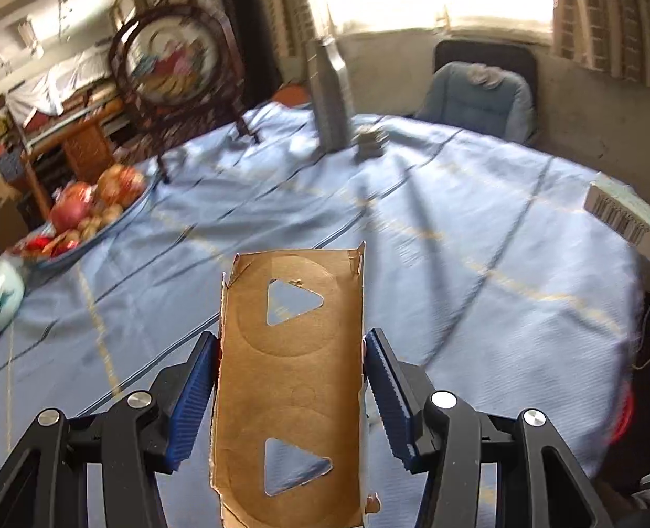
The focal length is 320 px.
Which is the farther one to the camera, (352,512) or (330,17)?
(330,17)

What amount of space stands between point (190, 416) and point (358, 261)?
0.292 feet

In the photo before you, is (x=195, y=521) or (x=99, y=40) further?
(x=99, y=40)

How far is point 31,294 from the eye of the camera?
349 mm

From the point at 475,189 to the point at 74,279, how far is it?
0.545 meters

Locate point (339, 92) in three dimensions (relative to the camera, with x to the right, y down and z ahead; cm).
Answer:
(2.9, -27.4, 46.5)

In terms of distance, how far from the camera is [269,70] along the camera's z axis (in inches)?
61.18

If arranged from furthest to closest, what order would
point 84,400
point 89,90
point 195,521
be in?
1. point 89,90
2. point 84,400
3. point 195,521

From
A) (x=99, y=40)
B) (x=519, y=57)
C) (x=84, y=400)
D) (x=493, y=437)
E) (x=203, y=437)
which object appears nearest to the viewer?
(x=493, y=437)

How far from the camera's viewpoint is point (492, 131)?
93.9 centimetres

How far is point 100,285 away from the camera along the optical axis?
336 mm

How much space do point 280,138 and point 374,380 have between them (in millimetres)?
601

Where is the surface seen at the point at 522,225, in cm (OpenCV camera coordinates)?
(20.5, -3.8, 28.8)

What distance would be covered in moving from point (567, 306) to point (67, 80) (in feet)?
17.760

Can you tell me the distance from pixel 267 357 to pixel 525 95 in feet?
3.585

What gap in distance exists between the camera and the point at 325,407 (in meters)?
0.101

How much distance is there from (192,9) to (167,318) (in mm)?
604

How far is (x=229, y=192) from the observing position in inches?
18.41

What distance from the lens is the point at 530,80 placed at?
30.20 inches

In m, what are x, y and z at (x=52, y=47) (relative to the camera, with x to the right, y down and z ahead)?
(-3.458, -2.842, 2.321)

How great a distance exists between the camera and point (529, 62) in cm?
74.1

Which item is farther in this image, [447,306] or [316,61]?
[316,61]

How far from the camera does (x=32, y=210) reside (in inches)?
98.28
